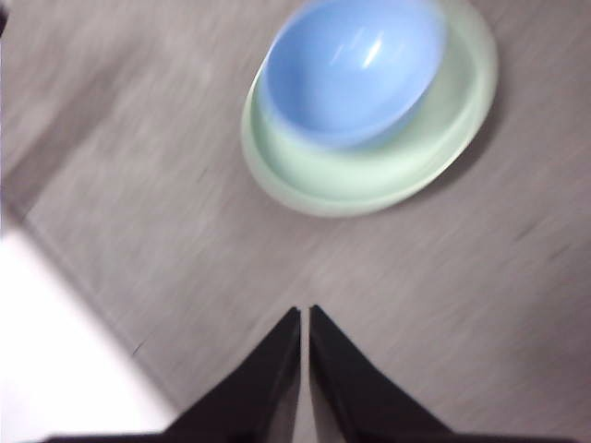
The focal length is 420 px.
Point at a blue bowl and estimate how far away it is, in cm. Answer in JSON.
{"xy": [355, 69], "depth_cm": 36.7}
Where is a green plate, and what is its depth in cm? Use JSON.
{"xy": [369, 170], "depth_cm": 33.6}
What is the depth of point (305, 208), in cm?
35.0
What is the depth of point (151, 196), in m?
0.407
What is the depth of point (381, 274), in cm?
31.0
